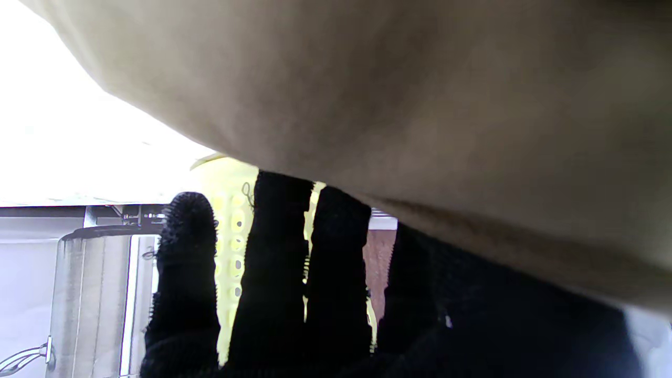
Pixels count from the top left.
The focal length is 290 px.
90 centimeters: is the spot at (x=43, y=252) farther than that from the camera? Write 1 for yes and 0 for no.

0

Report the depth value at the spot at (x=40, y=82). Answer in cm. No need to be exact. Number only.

14

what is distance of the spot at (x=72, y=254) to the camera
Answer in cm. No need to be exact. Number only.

40

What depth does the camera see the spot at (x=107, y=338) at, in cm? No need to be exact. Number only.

40

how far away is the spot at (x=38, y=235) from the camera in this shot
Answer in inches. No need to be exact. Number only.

15

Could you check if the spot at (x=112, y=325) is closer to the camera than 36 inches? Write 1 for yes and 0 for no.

1

